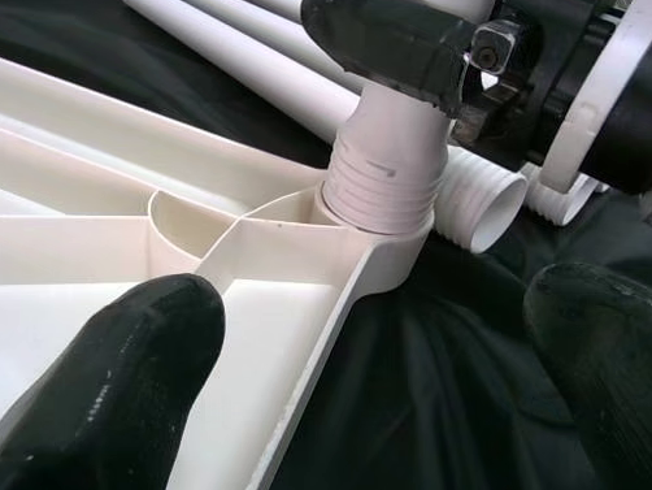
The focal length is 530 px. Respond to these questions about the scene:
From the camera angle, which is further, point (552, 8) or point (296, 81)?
point (296, 81)

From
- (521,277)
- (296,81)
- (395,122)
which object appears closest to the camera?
(395,122)

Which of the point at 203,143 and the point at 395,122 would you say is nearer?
the point at 395,122

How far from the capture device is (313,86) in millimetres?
341

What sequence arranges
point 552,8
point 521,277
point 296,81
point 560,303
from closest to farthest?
1. point 560,303
2. point 552,8
3. point 521,277
4. point 296,81

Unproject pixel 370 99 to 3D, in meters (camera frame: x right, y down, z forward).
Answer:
(0.019, -0.060, 0.218)

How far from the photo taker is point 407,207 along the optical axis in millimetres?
236

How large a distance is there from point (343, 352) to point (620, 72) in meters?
0.13

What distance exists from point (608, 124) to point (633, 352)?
0.331 ft

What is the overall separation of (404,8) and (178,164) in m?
0.16

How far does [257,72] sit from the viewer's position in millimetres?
362

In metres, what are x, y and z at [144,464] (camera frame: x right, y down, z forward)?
(-0.023, 0.028, 0.065)

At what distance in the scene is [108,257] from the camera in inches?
8.29

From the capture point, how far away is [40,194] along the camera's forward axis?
249 millimetres

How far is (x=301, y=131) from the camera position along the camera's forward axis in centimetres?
35.1

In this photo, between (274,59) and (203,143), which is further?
(274,59)

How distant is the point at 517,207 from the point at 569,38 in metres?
0.17

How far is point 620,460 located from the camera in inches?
2.77

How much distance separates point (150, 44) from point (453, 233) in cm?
28.5

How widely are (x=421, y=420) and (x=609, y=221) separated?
0.23m

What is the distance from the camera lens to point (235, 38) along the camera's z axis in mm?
386

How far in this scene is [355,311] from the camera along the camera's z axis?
228mm

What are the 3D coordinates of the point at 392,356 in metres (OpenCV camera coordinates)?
(0.027, 0.044, 0.207)
